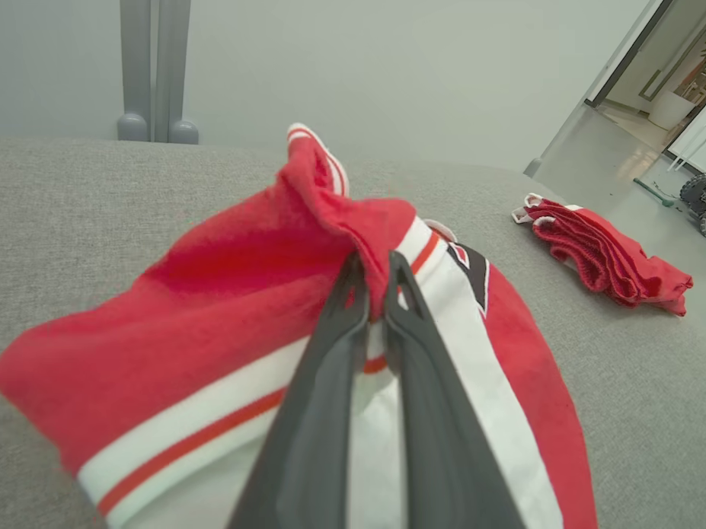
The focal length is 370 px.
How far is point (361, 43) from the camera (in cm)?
61.1
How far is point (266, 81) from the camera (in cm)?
58.6
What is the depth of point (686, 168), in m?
2.986
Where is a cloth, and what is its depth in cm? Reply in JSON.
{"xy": [636, 278], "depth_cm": 31.6}
